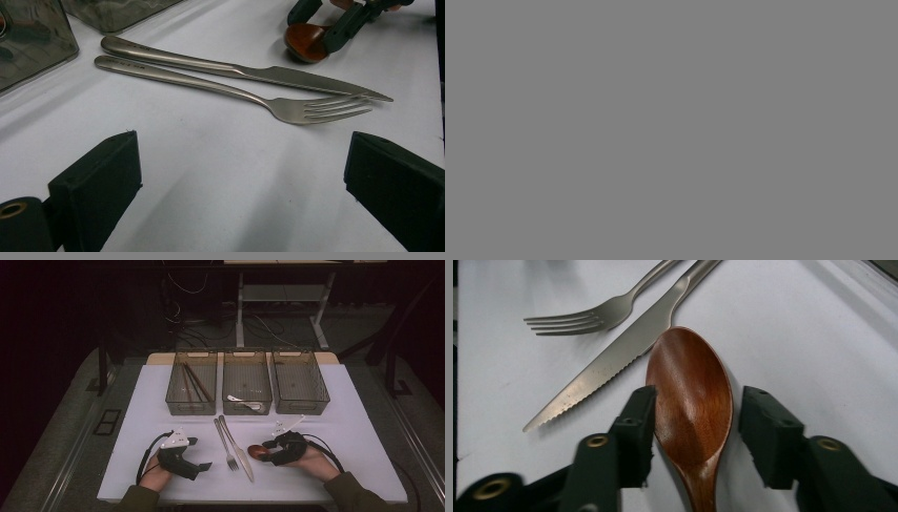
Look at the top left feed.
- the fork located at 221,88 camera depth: 16.5 cm.
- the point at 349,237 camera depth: 11.8 cm.
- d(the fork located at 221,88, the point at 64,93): 10.4 cm.
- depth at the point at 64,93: 14.8 cm.
